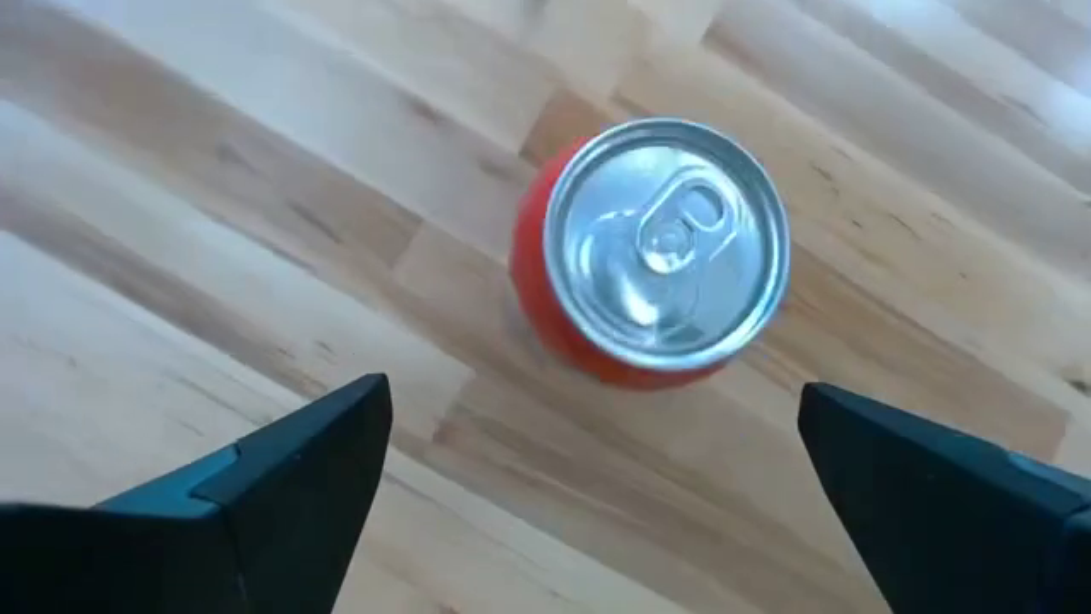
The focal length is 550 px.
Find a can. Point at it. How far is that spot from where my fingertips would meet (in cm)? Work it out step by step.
Where the fingertips would meet: pixel (609, 403), depth ≈ 10.9 cm
Can: pixel (650, 258), depth ≈ 11.9 cm
Ahead = object depth - fingertip depth = 11.9 - 10.9 = 1.0 cm
Right of the fingertips ≈ 1.0 cm
Down from the fingertips ≈ -2.9 cm
Straight-line distance = sqrt(ahead^2 + right^2 + down^2) = sqrt(1.0^2 + 1.0^2 + (-2.9)^2) = 3.2 cm
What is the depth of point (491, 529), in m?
0.23
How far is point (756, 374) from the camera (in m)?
0.25
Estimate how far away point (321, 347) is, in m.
0.23
